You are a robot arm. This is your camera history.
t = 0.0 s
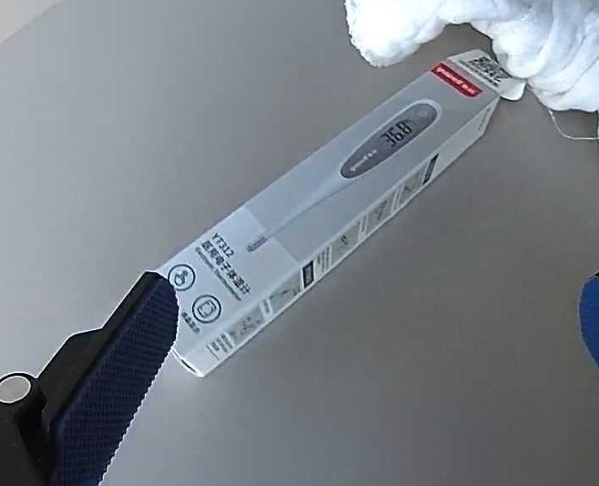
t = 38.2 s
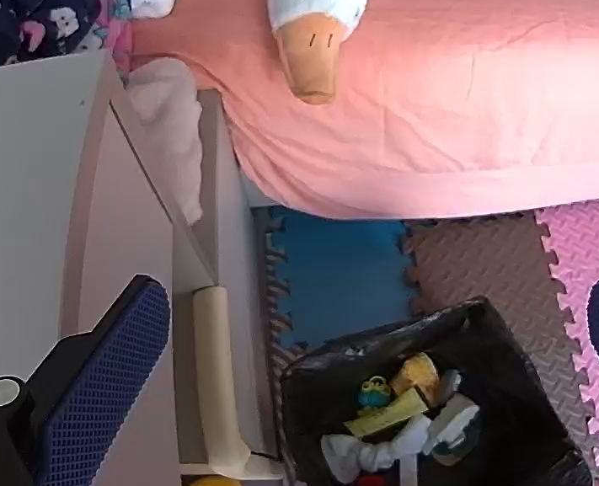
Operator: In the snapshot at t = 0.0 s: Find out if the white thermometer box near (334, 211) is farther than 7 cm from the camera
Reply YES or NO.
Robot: YES.
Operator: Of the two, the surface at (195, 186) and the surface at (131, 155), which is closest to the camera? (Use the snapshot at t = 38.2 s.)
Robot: surface at (131, 155)
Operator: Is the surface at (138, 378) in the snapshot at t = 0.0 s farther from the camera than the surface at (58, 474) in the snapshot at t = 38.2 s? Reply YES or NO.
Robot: YES.
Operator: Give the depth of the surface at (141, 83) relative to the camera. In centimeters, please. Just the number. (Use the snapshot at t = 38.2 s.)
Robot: 59.4
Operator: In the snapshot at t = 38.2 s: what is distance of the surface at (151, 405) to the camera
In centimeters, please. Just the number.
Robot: 29.9
